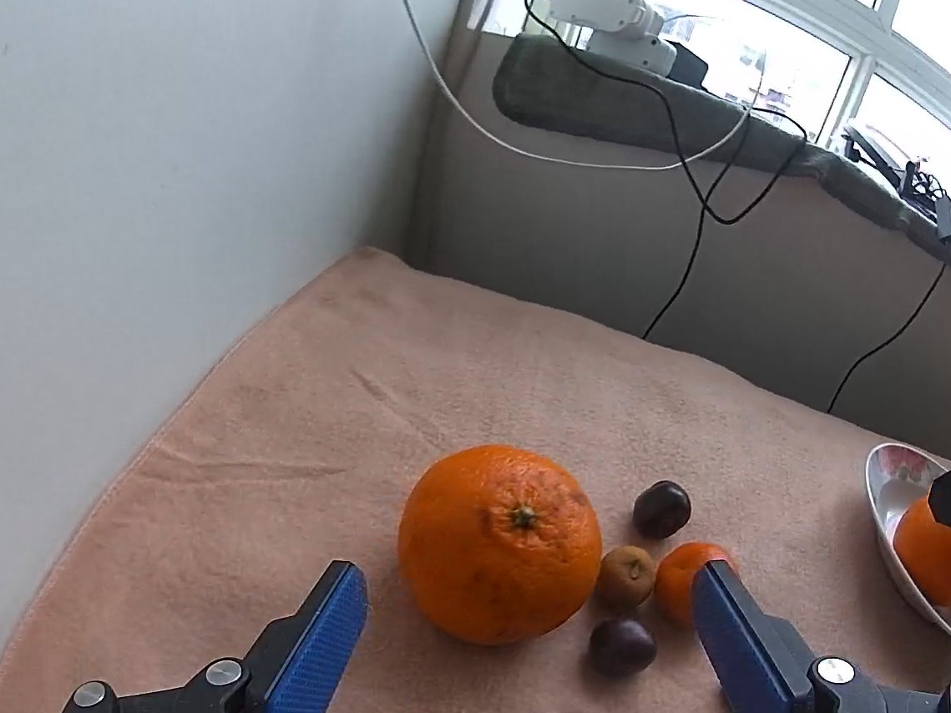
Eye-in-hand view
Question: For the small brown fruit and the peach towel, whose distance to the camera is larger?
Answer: peach towel

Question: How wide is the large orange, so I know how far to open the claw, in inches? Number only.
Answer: 2.7

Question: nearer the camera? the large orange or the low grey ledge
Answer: large orange

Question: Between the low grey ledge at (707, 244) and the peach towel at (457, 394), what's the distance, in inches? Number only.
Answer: 12.4

